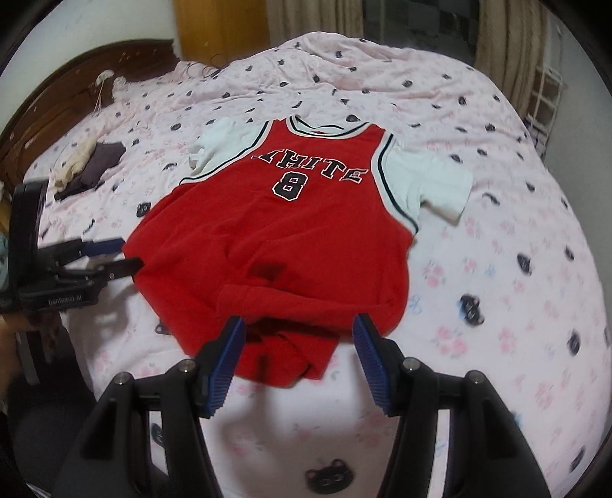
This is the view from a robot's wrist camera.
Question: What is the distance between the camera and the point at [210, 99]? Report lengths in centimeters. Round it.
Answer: 67 centimeters

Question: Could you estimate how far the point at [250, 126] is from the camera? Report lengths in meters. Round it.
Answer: 0.40 meters

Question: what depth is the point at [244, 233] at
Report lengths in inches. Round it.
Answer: 8 inches

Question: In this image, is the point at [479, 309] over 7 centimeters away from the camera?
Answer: yes

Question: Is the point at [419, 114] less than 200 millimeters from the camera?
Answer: no

